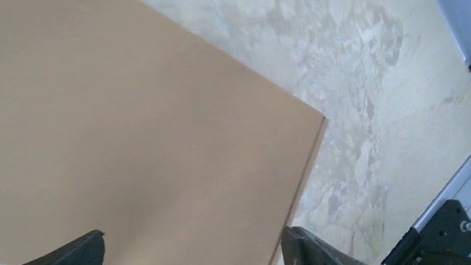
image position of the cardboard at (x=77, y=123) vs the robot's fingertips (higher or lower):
higher
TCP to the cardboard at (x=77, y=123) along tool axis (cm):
7.6
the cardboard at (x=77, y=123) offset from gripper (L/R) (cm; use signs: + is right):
-7.5
